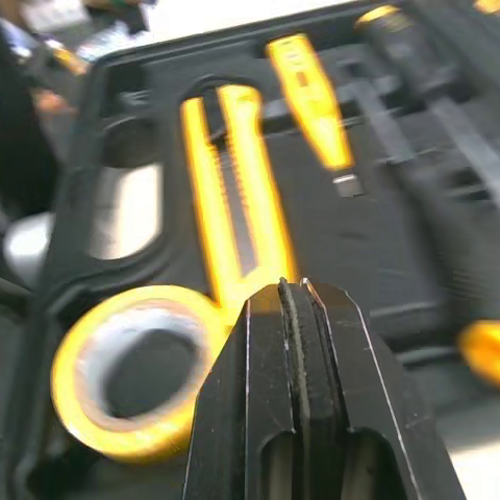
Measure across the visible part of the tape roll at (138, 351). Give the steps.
True size ≈ 4.8 cm
Edge pixels: (100, 452), (164, 286)
Apparent size = √((164 − 100)² + (452 − 286)²) = 178 px
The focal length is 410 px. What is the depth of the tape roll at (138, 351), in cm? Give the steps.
Depth = focal length × true size ÷ apparent size = 410 × 4.8 ÷ 178 = 11.1 cm
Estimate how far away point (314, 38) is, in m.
0.24
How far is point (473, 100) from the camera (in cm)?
17.5
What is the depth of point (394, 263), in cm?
12.6
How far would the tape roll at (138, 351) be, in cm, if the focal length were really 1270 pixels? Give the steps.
Depth = focal length × true size ÷ apparent size = 1270 × 4.8 ÷ 178 = 34.2 cm
